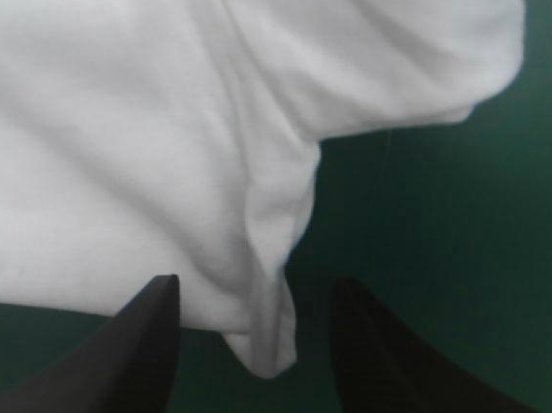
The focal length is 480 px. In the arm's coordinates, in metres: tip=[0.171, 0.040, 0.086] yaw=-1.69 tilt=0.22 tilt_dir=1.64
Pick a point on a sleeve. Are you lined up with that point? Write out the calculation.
Sleeve: pixel (357, 53)
Going straight down, the gripper lands at: (259, 296)
Error right in the image: about 0.019 m
Error up in the image: about 0.064 m
Image right, in the arm's axes = (cos(yaw), sin(yaw)) = (cos(-1.69), sin(-1.69)) = (-0.119, -0.993)
Image up, in the arm's axes = (-sin(yaw), cos(yaw)) = (0.993, -0.119)
Move = error right * image right + error up * image up = 0.019 * (-0.119, -0.993) + 0.064 * (0.993, -0.119) = (0.061, -0.026) m
Goal = tip + move = (0.171, 0.040) + (0.061, -0.026) = (0.232, 0.014) m
Length of the move = sqrt(0.061^2 + (-0.026)^2) = 0.066 m
Lined up (within 0.02 m)? 0.066 >= 0.02, so no
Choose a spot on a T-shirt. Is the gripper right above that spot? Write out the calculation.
T-shirt: pixel (136, 123)
Going straight down, the gripper lands at: (259, 296)
Error right in the image: about -0.033 m
Error up in the image: about 0.044 m
Image right, in the arm's axes = (cos(yaw), sin(yaw)) = (cos(-1.69), sin(-1.69)) = (-0.119, -0.993)
Image up, in the arm's axes = (-sin(yaw), cos(yaw)) = (0.993, -0.119)
Move = error right * image right + error up * image up = -0.033 * (-0.119, -0.993) + 0.044 * (0.993, -0.119) = (0.048, 0.028) m
Goal = tip + move = (0.171, 0.040) + (0.048, 0.028) = (0.219, 0.068) m
Length of the move = sqrt(0.048^2 + 0.028^2) = 0.056 m
Lined up (within 0.02 m)? 0.056 >= 0.02, so no
